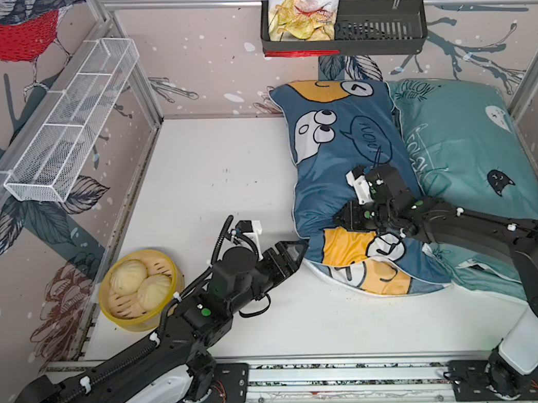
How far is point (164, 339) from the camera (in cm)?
55.1
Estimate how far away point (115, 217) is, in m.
1.05
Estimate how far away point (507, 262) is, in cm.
52.5
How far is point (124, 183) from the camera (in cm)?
111.8
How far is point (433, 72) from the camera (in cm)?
117.4
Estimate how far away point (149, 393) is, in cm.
56.0
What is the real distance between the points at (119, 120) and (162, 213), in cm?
30.4
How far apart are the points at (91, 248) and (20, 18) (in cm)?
55.4
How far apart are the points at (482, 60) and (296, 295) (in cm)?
86.5
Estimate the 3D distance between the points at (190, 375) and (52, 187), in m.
0.39
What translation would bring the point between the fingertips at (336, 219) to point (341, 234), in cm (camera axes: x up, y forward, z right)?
-2.8, -3.3, 1.1
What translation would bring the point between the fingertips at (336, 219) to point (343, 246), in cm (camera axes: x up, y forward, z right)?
-5.3, -4.1, 1.5
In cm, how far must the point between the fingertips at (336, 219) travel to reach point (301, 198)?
10.4
